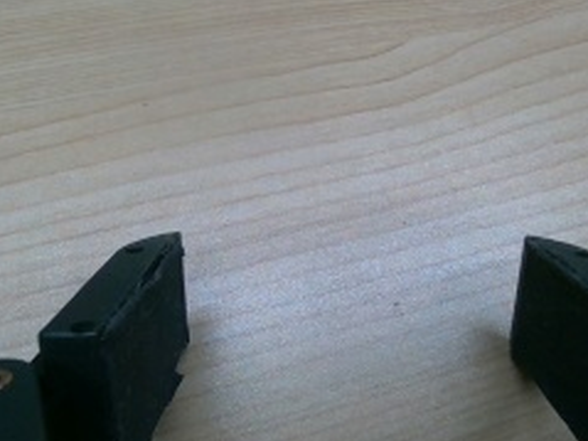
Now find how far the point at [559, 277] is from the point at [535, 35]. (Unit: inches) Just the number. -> 4.1
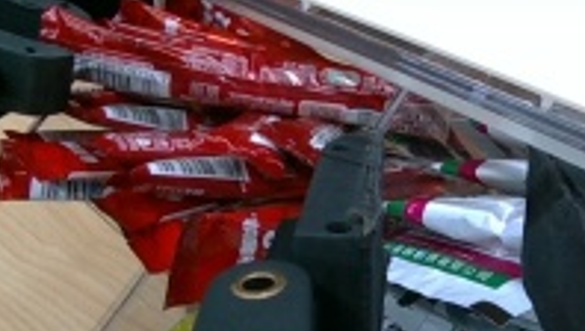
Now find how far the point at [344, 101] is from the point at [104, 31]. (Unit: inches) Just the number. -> 3.4
